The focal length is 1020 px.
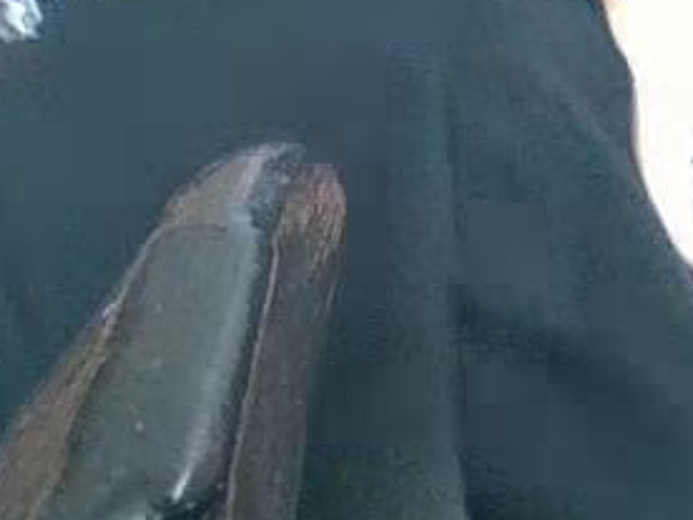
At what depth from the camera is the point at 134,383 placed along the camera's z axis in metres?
0.063

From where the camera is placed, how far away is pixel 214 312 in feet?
0.218

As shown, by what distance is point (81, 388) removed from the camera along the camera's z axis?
65 millimetres

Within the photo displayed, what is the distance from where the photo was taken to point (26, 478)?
62mm

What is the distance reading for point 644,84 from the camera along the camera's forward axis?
1.096ft

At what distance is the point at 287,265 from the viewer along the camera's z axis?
0.245 feet

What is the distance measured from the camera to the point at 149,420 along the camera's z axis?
61 mm
